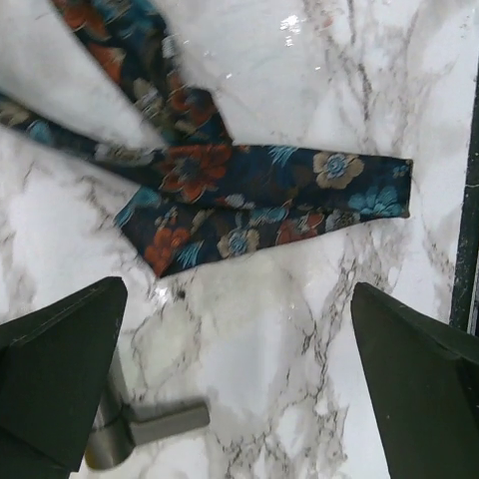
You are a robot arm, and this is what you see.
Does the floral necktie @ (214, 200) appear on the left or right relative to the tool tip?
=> Left
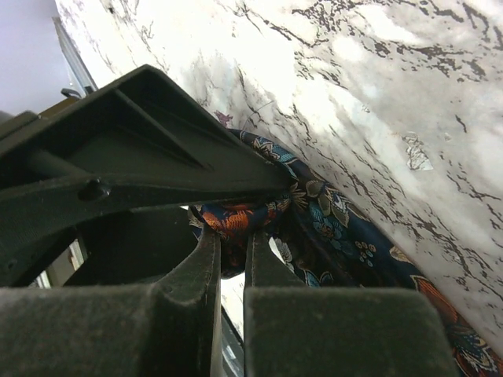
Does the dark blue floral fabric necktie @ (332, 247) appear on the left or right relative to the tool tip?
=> Right
